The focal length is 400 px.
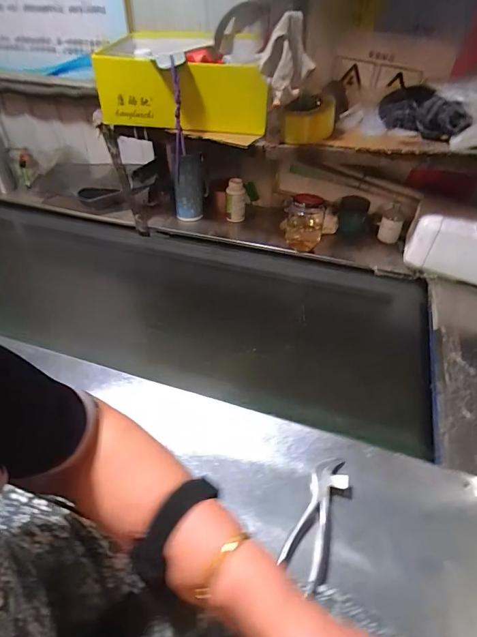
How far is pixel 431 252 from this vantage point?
0.861 m

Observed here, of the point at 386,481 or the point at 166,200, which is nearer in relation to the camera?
the point at 386,481

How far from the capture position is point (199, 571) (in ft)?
0.889

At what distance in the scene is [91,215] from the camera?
1.062m

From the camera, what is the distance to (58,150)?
1.195 m

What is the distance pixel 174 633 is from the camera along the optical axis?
0.346 meters

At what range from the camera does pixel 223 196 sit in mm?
1084

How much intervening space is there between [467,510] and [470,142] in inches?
21.86

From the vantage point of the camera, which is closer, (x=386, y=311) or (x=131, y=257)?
(x=386, y=311)

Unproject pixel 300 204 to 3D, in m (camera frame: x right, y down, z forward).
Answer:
(0.141, -0.262, 0.908)

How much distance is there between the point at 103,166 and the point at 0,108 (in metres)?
0.333

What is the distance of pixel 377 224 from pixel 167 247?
1.792 feet

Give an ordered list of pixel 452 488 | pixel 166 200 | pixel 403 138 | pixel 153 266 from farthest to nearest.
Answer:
pixel 166 200
pixel 153 266
pixel 403 138
pixel 452 488

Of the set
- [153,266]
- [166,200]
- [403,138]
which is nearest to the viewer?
[403,138]

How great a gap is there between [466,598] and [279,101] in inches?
29.18

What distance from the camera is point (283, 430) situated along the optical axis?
1.822 feet

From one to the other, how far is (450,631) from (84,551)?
37.4cm

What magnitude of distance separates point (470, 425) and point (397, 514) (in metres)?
0.200

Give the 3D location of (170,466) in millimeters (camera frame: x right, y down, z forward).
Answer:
(-56, 122, 325)

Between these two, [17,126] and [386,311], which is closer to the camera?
[386,311]

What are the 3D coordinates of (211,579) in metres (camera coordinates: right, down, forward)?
(-0.018, 0.175, 0.266)

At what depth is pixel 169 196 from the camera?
1083mm

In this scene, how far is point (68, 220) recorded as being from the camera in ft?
3.543
